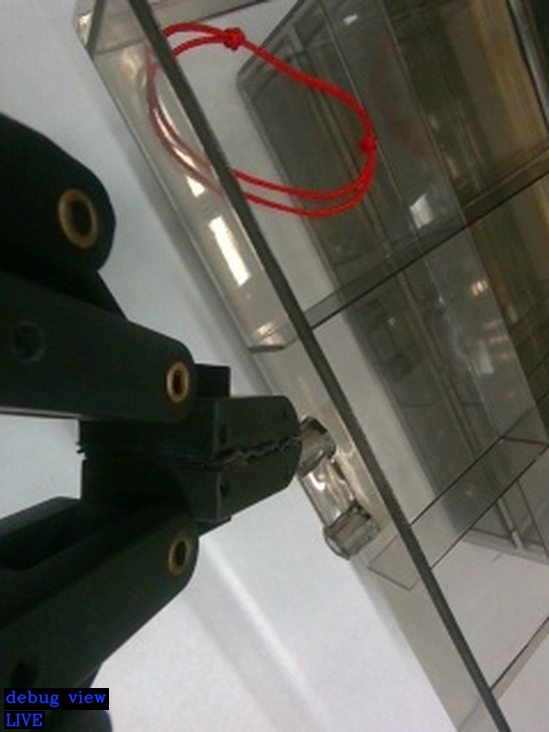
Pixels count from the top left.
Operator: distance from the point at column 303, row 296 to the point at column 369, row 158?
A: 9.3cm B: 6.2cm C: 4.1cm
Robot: B
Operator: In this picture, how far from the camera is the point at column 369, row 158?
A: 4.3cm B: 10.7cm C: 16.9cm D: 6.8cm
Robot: C
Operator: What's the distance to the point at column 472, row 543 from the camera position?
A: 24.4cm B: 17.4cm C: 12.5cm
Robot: A
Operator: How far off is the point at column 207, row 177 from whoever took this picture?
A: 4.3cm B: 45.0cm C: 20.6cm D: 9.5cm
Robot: D
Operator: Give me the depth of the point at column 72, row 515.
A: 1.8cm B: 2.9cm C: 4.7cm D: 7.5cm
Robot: D
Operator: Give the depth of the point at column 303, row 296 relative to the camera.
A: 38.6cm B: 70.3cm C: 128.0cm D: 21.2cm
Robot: D
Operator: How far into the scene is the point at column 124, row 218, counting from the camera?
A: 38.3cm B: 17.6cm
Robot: B
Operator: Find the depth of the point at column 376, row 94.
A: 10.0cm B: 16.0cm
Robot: B
